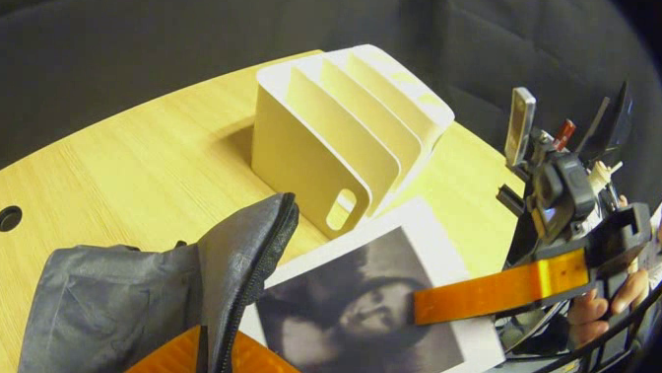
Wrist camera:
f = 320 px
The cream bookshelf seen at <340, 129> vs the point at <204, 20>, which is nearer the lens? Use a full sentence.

Comparing the cream bookshelf seen at <340, 129> and the point at <204, 20>, the smaller distance from the camera belongs to the cream bookshelf seen at <340, 129>.

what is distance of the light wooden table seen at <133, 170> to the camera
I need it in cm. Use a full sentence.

In this image, the depth of the light wooden table seen at <133, 170> is roughly 45.2 cm.

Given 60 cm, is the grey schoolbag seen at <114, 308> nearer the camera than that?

Yes.

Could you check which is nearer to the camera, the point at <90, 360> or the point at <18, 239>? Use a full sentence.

Looking at the point at <90, 360> and the point at <18, 239>, what sits nearer the lens is the point at <90, 360>.

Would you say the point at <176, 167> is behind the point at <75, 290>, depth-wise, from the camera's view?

Yes.

